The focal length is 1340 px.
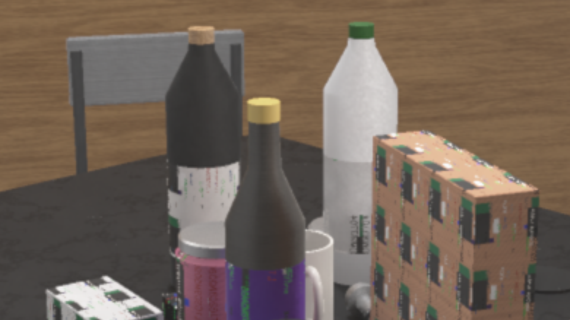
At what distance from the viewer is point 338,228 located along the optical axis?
1.603 meters

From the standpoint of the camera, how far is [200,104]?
1.528 meters

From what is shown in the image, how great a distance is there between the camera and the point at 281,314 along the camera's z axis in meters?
1.249

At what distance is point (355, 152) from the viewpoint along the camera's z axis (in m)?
1.569

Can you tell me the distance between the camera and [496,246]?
3.353 ft

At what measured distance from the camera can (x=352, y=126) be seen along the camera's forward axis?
5.122 feet

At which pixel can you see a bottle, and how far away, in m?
[262, 244], 1.227 m

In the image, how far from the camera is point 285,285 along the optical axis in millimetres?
1244
